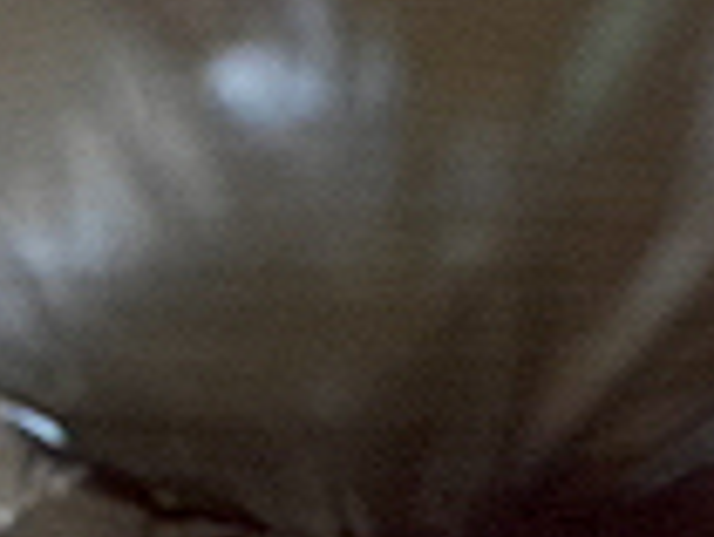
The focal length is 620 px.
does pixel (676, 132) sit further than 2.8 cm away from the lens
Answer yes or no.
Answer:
yes
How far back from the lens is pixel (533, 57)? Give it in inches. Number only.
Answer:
2.9
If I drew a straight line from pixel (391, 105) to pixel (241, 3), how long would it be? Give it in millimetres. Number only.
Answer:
23
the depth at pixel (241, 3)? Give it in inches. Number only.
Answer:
2.3
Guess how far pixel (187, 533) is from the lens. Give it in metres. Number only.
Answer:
0.116
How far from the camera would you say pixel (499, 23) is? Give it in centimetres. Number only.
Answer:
7.2
